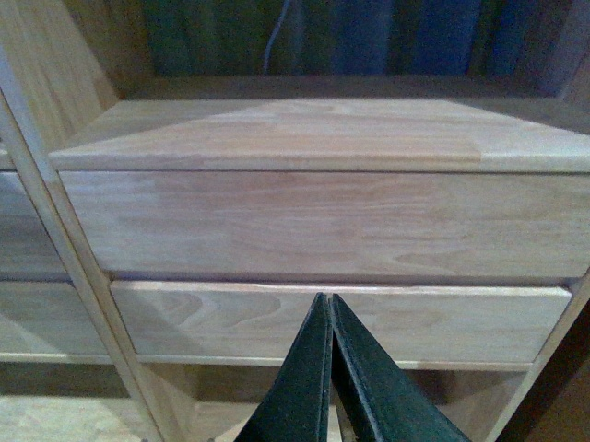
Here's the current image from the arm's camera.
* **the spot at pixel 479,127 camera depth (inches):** 15.3
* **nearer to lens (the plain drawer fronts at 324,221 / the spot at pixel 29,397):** plain drawer fronts at 324,221
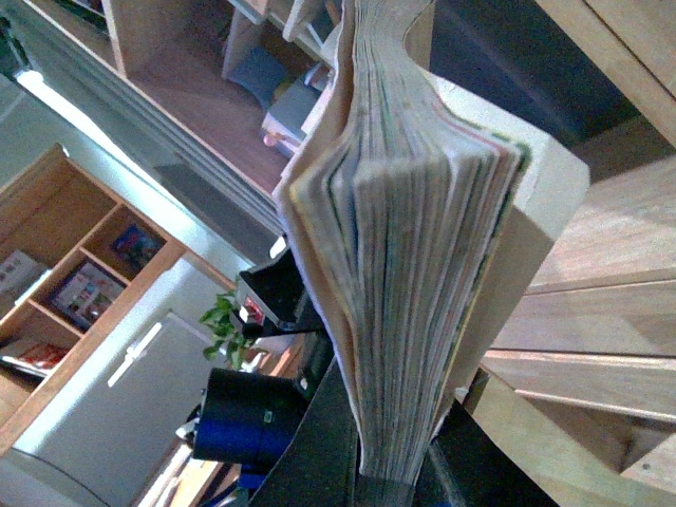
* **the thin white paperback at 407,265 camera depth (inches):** 2.4
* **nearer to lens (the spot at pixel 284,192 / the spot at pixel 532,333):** spot at pixel 284,192
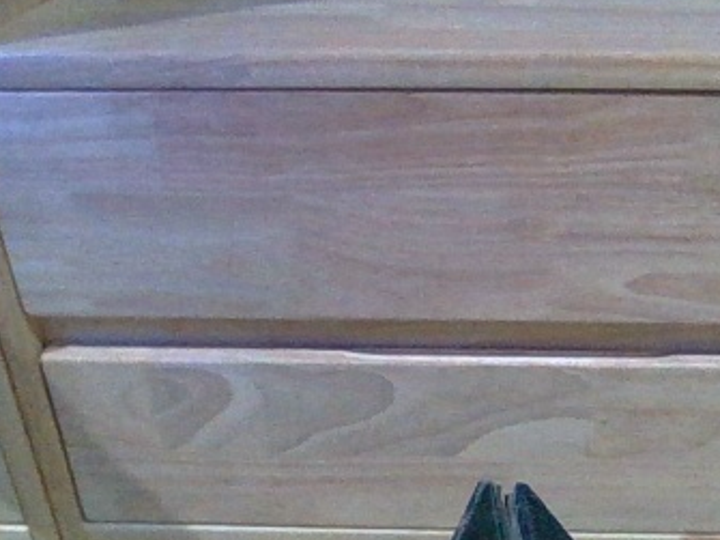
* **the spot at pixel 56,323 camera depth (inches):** 20.4
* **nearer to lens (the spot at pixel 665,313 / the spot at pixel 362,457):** spot at pixel 665,313
